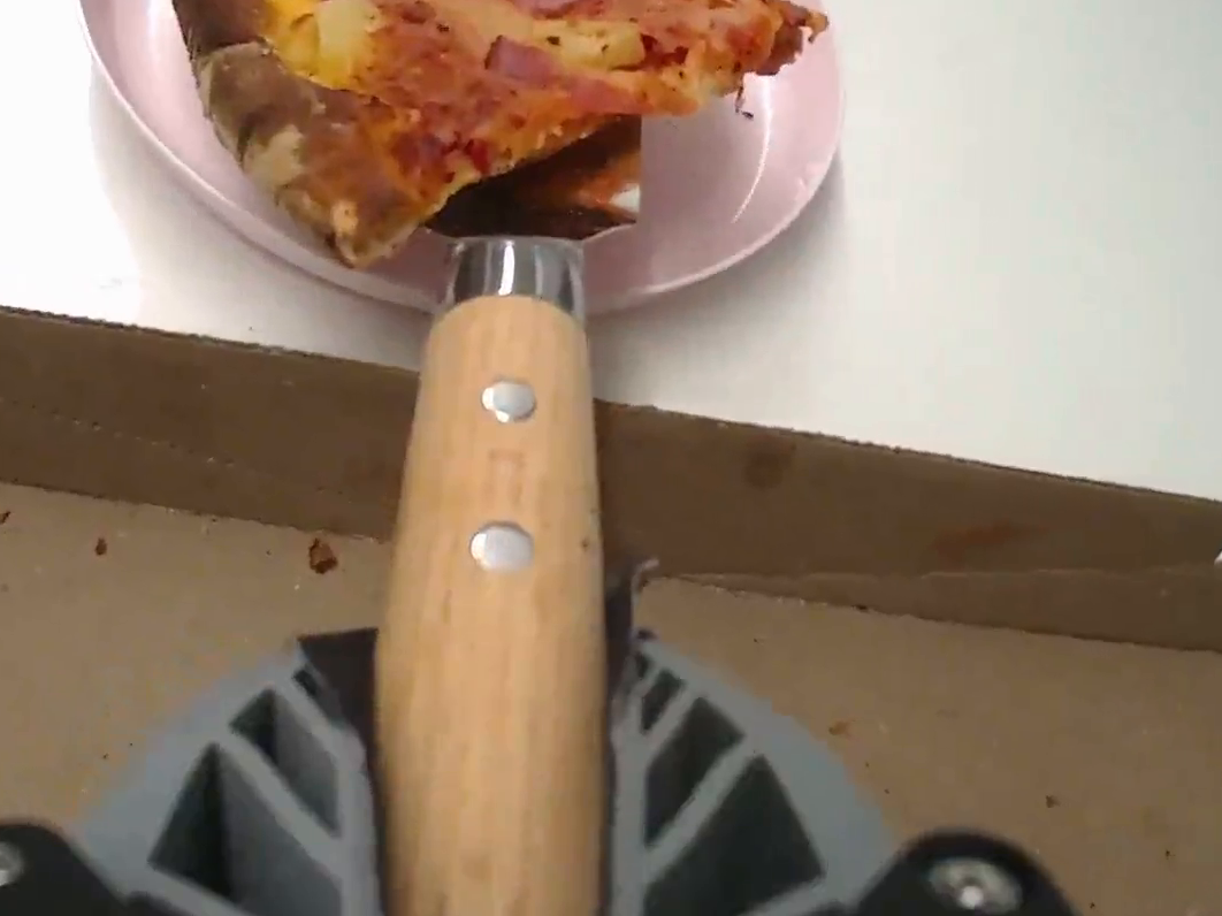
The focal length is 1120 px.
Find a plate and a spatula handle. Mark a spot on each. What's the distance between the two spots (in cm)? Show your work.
Plate: at (726, 180), depth: about 26.5 cm
Spatula handle: at (490, 663), depth: about 10.0 cm
Offset in the image plane: about 8.9 cm
Depth offset = 26.5 - 10.0 = 16.5 cm
Straight-line distance = sqrt(offset in the image plane^2 + depth offset^2) = sqrt(8.9^2 + 16.5^2) = 18.7 cm
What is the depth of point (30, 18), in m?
0.25
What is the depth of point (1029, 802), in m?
0.20
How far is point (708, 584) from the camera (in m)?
0.21
